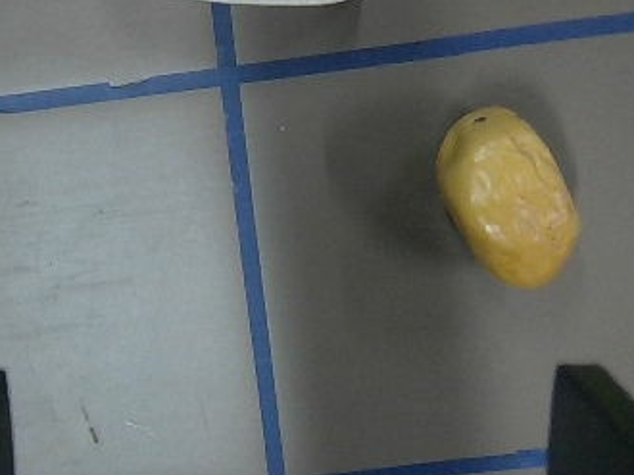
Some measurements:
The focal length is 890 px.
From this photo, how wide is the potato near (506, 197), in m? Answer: Close to 0.056 meters.
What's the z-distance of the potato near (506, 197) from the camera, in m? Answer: Roughly 0.431 meters from the viewpoint.
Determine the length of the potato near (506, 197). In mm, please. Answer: 89 millimeters end to end.
